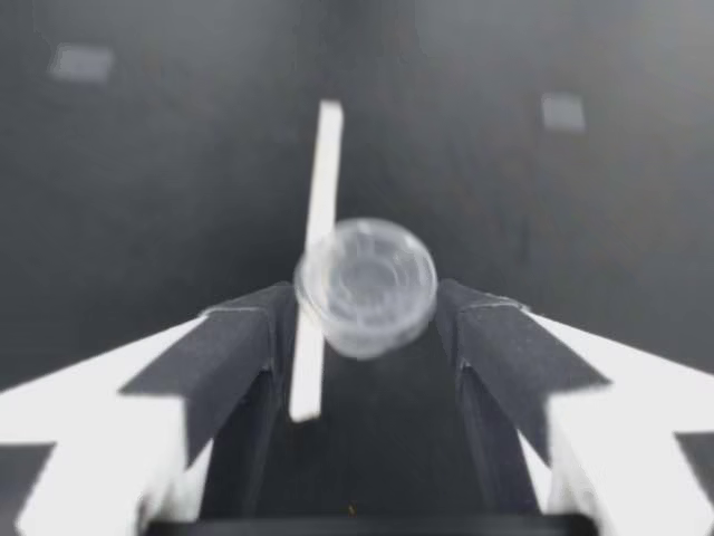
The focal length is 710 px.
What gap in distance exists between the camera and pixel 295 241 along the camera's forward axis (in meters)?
0.266

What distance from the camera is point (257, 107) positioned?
0.991 feet

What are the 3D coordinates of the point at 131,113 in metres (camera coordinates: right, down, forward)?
(-0.102, -0.062, 0.292)

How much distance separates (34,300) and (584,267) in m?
0.199

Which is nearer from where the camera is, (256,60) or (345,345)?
(345,345)

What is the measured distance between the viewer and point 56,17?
318 millimetres

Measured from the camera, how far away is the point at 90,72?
0.990 ft

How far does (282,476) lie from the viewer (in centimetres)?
22.0

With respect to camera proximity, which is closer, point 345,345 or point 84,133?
point 345,345

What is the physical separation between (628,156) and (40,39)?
0.855 ft

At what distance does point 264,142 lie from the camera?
29.1cm

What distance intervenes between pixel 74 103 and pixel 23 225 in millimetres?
62

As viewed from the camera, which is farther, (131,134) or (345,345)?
(131,134)

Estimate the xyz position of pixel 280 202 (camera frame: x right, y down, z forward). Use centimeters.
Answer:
(-3.8, -2.4, 27.5)

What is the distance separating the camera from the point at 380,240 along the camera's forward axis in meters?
0.226

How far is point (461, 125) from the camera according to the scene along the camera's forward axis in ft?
1.010

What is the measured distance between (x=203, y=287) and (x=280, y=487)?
76mm

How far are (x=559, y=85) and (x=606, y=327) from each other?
126mm

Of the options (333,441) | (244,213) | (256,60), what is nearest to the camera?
(333,441)

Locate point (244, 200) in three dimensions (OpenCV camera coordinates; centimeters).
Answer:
(-5.2, -2.5, 27.4)

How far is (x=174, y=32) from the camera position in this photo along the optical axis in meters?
0.320

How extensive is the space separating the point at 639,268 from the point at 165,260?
179mm

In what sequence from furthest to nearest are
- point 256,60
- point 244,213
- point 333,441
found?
point 256,60
point 244,213
point 333,441
